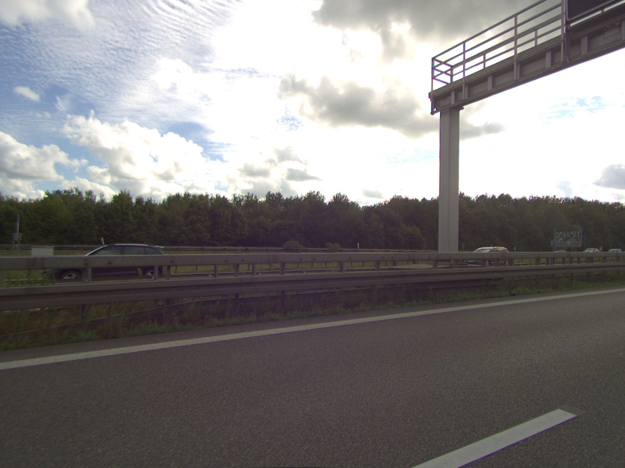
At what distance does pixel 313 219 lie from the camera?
60.5 metres

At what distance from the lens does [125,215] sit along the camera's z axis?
163ft

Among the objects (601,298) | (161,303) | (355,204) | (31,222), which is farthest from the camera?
(355,204)

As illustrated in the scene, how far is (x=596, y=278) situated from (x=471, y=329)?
1300 cm

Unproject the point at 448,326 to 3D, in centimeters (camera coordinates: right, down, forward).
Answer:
(233, 154, 671)

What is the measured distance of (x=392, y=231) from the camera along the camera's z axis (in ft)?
215

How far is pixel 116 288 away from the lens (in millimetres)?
6028

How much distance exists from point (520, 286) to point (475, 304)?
3.78 m

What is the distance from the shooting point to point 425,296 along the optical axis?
9.83 metres

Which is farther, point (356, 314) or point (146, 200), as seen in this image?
point (146, 200)

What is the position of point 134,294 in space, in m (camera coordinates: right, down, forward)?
(-2.87, 0.94, 6.10)

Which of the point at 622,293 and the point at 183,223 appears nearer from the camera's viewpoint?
the point at 622,293

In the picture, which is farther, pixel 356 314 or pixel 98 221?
pixel 98 221

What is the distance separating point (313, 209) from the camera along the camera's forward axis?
64706mm

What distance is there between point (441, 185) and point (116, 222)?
45.3 meters

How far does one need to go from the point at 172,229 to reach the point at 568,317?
48103 mm

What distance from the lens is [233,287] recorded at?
23.2 ft

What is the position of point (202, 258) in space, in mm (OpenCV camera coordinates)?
(-2026, 433, 6985)

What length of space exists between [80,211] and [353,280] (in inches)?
1844

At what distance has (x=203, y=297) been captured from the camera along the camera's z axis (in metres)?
7.17

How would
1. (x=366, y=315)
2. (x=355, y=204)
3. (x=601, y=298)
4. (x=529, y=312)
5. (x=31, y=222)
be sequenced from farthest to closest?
1. (x=355, y=204)
2. (x=31, y=222)
3. (x=601, y=298)
4. (x=529, y=312)
5. (x=366, y=315)

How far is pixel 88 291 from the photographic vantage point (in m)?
5.83

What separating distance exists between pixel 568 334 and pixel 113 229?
49612 mm
